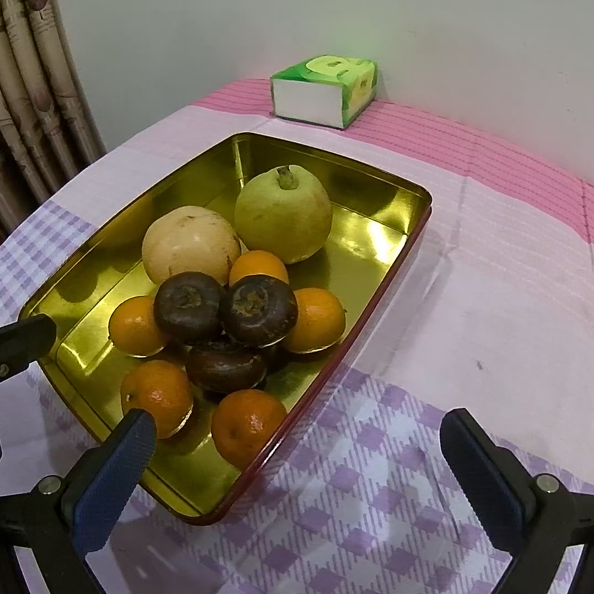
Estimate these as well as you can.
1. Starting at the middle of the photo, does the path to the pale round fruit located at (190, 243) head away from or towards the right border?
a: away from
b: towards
a
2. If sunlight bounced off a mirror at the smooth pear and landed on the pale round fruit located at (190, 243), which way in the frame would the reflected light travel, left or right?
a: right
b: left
b
